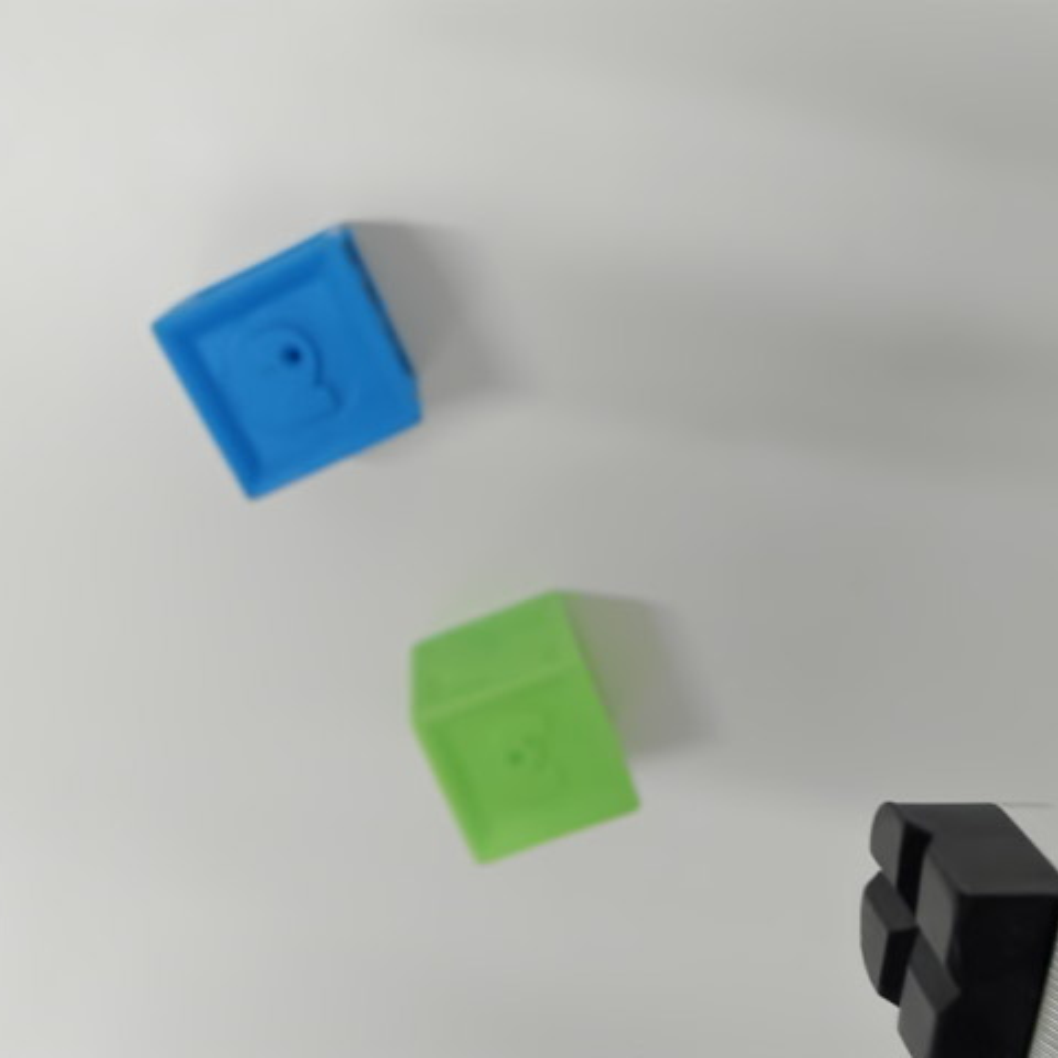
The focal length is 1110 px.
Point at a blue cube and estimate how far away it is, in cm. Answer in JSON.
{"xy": [287, 358], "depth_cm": 29.5}
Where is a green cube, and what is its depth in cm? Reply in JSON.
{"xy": [512, 726], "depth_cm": 33.0}
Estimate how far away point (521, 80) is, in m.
0.320
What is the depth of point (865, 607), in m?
0.375
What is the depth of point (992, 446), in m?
0.358
